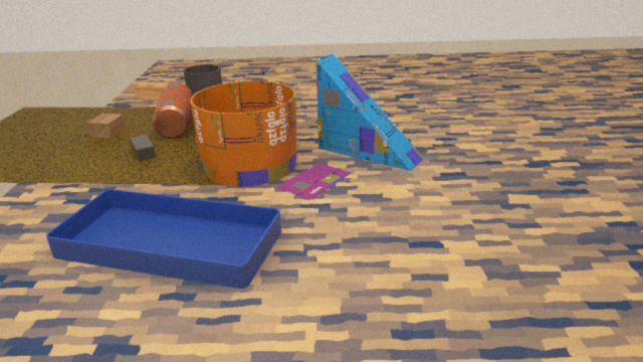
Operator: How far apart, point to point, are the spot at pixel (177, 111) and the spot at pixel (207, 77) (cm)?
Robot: 19.9 cm
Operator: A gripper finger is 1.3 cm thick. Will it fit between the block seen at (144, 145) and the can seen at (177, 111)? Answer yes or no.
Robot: Yes
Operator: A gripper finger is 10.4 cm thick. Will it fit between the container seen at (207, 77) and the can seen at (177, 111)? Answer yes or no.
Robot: No
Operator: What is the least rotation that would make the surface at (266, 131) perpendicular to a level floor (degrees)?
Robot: 1°
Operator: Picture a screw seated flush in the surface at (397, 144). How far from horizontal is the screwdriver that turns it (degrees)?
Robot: 48°
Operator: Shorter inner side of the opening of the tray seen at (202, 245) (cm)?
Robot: 9.9 cm
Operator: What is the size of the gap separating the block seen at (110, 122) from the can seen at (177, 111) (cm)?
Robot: 5.5 cm
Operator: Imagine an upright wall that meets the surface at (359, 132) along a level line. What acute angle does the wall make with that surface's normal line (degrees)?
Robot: 90°
